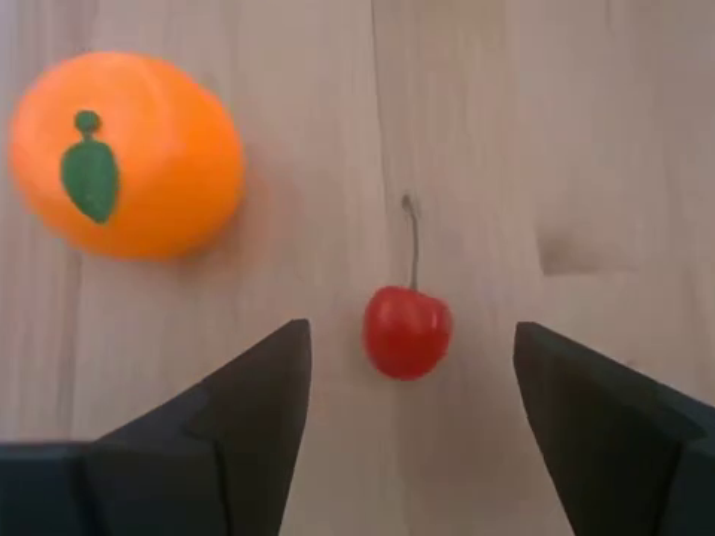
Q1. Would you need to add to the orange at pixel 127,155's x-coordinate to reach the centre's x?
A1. yes

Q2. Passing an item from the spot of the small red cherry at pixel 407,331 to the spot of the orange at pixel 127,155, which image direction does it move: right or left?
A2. left

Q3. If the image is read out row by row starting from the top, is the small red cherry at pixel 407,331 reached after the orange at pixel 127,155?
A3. yes

